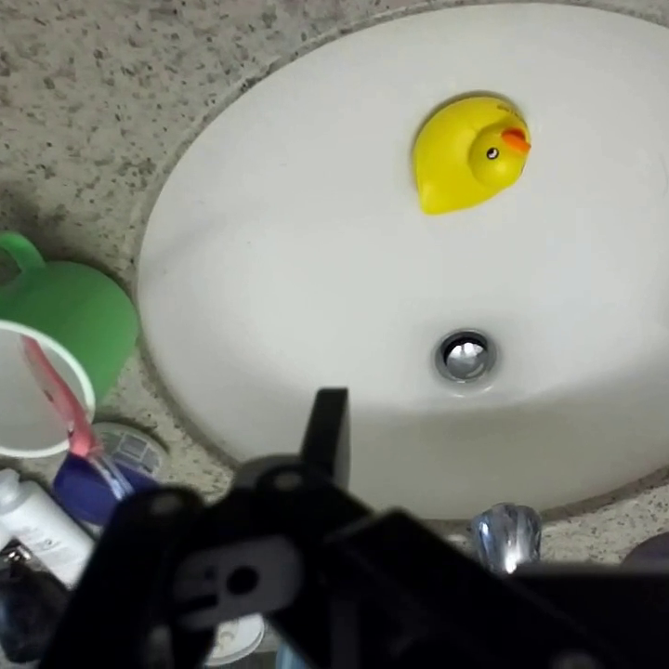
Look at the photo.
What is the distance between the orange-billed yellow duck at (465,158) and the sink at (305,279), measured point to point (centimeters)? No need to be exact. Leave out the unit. 12
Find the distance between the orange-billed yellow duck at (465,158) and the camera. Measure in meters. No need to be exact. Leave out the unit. 0.37
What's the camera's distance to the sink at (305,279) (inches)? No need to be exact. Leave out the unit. 16
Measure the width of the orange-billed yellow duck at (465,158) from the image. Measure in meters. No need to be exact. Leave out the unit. 0.07
